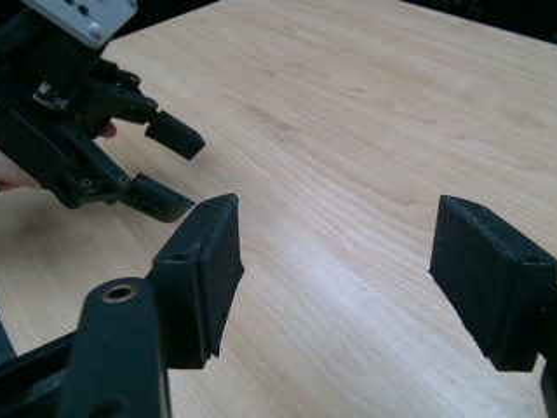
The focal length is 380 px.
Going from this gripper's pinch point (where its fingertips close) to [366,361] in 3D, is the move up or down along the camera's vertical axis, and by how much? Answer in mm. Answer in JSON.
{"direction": "down", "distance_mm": 79}

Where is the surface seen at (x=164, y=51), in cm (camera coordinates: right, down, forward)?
(-14.4, -20.0, 49.0)

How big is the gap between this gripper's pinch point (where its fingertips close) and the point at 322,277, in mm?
142

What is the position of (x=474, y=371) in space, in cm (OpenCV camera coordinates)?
(10.7, 8.9, 19.8)

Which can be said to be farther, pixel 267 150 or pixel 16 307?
pixel 267 150

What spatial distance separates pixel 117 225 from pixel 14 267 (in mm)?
72

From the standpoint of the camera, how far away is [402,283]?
238mm

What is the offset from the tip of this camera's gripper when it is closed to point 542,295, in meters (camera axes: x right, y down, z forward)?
(0.034, 0.010, -0.043)

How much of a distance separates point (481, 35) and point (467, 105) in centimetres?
16.4

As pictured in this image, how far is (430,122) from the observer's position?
13.67 inches

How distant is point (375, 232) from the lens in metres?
0.268

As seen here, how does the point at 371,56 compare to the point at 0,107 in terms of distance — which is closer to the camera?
the point at 0,107

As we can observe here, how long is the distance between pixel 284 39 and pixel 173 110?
189mm

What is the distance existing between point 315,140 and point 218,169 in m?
0.091

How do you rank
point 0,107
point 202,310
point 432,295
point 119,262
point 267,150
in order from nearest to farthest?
point 202,310 → point 0,107 → point 432,295 → point 119,262 → point 267,150

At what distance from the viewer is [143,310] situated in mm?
64

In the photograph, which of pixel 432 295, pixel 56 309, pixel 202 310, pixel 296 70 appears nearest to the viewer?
pixel 202 310

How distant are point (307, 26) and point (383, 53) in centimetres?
12.3

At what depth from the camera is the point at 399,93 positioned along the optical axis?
384 millimetres

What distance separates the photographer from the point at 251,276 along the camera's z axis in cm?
25.4

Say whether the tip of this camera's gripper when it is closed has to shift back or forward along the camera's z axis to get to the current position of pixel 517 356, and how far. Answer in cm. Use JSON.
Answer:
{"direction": "back", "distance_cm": 3.9}

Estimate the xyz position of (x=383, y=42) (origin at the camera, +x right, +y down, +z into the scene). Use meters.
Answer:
(0.131, -0.207, 0.460)

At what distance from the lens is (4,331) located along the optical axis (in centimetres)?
26.2

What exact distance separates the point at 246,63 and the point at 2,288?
0.327 metres

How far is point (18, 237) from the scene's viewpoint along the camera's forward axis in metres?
0.296

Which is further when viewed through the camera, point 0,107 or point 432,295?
point 432,295

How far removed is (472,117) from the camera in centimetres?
34.7
